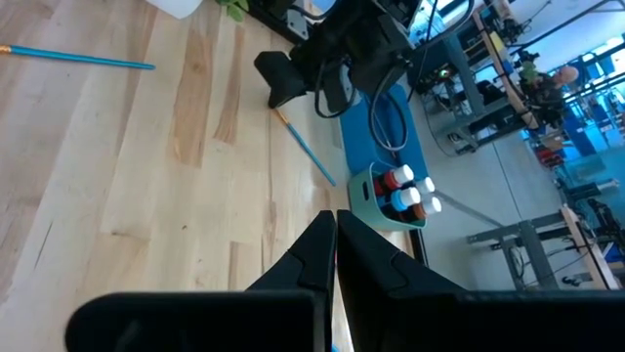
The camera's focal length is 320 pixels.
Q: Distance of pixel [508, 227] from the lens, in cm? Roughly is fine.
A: It's roughly 295 cm from the lens.
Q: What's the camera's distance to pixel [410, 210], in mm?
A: Close to 560 mm.
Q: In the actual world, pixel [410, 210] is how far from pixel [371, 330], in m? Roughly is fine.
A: Approximately 0.52 m.
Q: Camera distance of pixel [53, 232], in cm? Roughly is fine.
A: Approximately 26 cm.
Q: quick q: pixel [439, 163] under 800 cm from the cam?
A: Yes
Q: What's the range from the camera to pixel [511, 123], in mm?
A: Pixel [511, 123] sits about 3220 mm away.
